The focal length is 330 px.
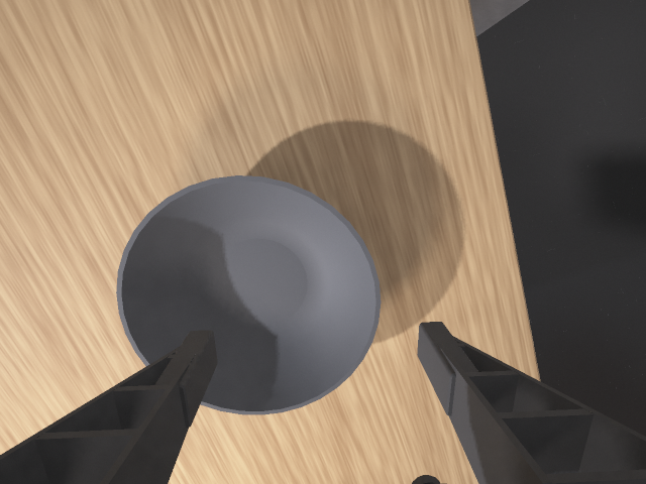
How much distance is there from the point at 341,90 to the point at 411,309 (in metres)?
0.16

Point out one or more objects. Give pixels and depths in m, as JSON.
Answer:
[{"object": "bowl", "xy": [252, 290], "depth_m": 0.241}]

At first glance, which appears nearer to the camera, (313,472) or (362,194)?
(362,194)

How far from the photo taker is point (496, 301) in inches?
9.98

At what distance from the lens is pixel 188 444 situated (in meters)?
0.28

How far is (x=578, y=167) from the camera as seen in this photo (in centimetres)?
97.5

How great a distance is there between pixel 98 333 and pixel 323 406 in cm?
18.6

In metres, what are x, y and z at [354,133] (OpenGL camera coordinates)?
(0.021, 0.072, -0.217)

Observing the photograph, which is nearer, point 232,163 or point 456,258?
point 232,163

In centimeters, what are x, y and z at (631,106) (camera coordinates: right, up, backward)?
(87.3, 38.4, -93.3)

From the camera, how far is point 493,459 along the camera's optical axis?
3.11 inches

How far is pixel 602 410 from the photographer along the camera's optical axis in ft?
4.00

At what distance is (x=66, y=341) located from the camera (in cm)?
25.2

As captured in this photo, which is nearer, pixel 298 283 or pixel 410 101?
pixel 410 101

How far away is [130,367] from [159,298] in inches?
3.29

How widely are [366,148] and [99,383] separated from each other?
0.28 meters

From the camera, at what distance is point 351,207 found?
230 millimetres

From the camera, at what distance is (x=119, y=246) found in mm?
233
